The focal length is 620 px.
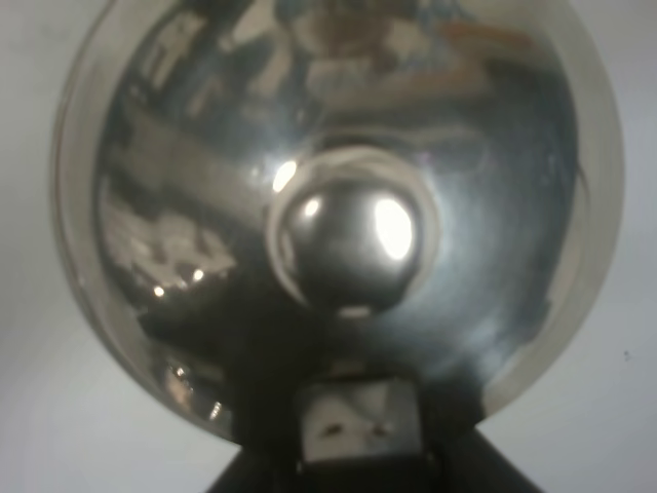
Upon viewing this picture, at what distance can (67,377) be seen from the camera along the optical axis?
235 mm

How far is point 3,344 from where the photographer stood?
0.670 feet

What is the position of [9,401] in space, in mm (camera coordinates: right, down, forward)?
(-113, 54, 223)

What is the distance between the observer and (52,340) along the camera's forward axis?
218mm

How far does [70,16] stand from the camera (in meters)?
0.153

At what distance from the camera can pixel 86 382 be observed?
0.243m

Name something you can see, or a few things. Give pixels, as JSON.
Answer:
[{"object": "stainless steel teapot", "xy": [348, 241]}]

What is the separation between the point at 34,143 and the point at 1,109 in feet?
0.044

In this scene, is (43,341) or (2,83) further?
(43,341)

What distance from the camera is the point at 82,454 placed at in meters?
0.264

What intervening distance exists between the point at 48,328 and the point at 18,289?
0.93 inches

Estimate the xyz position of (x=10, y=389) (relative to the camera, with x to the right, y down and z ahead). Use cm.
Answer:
(-11.1, 4.9, 22.0)

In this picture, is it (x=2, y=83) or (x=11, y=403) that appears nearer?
(x=2, y=83)

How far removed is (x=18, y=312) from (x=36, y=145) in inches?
2.41

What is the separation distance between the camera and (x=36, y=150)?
169mm

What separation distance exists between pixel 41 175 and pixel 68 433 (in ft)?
0.418

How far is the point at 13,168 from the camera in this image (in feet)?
0.550
